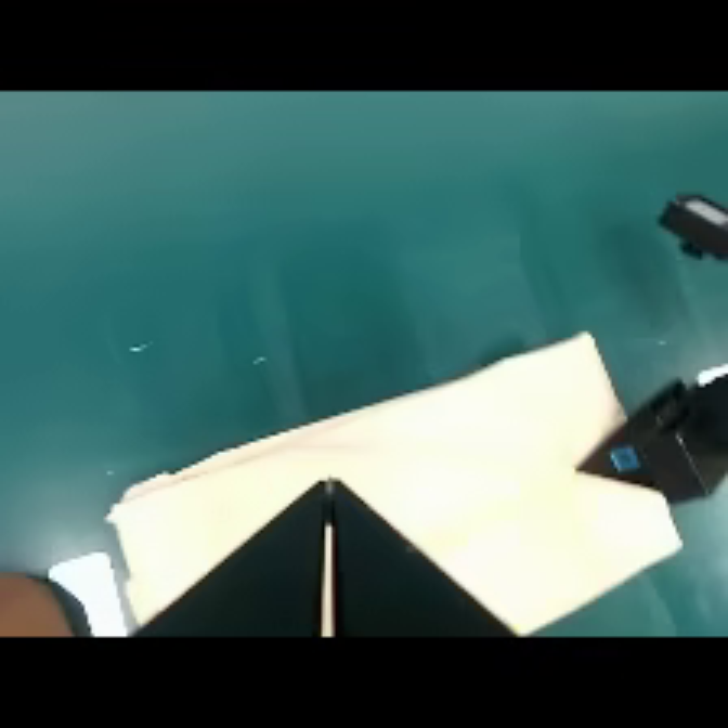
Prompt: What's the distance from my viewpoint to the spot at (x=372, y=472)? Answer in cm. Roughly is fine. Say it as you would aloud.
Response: forty-eight centimetres

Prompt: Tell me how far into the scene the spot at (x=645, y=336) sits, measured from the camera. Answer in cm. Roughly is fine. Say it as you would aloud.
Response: fifty-six centimetres

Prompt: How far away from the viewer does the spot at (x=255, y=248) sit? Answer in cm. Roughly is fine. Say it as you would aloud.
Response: fifty-three centimetres

